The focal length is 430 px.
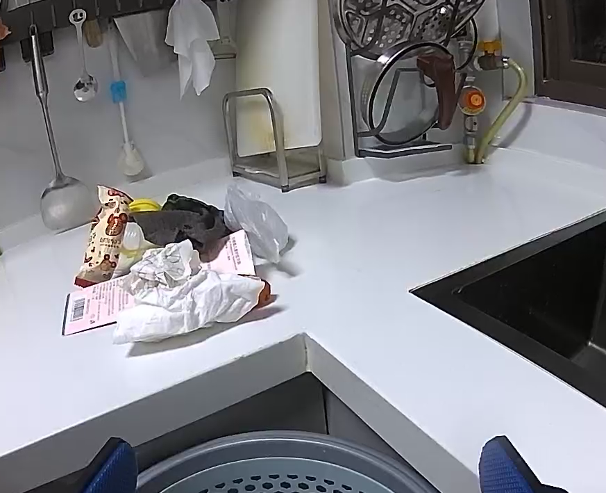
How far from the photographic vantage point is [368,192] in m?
0.622

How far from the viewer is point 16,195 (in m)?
0.647

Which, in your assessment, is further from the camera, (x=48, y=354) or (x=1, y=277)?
(x=1, y=277)

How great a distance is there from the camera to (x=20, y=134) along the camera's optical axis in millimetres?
624

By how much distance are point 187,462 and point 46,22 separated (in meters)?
0.706

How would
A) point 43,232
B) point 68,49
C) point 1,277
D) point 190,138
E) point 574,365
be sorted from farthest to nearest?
point 190,138
point 43,232
point 68,49
point 1,277
point 574,365

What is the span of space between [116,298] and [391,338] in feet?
0.790

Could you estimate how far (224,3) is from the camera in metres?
0.710

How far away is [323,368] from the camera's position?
28.6cm

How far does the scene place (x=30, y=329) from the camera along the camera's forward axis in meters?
0.355

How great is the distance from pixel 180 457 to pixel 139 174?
0.610 meters

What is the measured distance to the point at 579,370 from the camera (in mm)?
220

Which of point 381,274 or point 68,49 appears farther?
point 68,49

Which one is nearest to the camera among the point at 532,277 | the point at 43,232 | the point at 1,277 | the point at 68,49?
the point at 532,277

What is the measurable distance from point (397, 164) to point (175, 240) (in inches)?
18.01

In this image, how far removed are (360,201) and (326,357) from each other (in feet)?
1.123

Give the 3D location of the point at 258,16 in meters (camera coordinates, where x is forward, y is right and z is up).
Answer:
(0.670, -0.076, 0.408)

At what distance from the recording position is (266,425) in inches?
12.53

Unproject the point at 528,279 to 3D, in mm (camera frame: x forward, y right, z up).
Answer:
(387, 226, -24)

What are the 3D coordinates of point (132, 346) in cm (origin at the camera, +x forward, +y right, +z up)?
(30.3, -13.2, -7.2)

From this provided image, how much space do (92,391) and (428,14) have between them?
66.7cm

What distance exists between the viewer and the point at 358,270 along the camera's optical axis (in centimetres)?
38.3

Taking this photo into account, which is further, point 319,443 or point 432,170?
point 432,170
